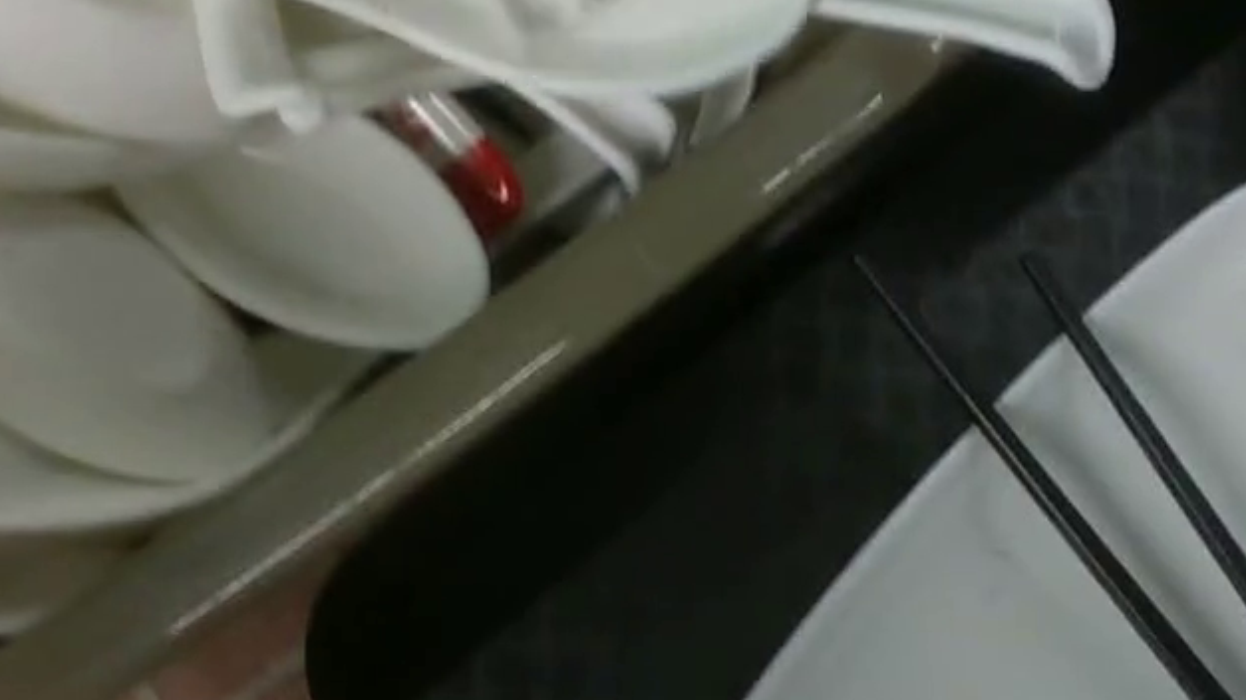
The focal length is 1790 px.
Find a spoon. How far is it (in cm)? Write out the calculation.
Location: (314, 223)
Edge pixels: (244, 307), (394, 140)
Span in the image = √((394 - 244)² + (307 - 140)²) = 224 px
Real span ≈ 3.7 cm
Depth = focal length × real span / span in the image = 1790 × 3.7 / 224 = 29.6 cm
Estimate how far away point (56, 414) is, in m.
0.272
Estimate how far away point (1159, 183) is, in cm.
38.8
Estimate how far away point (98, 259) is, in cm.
27.5
